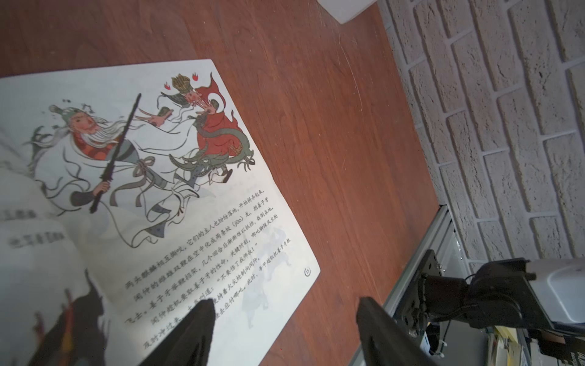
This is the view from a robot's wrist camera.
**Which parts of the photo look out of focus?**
The gripper tips and the lower-left foreground.

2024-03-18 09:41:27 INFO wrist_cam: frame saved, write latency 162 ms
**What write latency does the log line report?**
162 ms

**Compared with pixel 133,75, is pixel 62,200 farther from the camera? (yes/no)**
no

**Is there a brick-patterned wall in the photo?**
Yes, a pale brick-patterned wall is on the right side.

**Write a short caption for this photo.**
An open picture book with Chinese text lies on a brown wooden surface near a white brick wall.

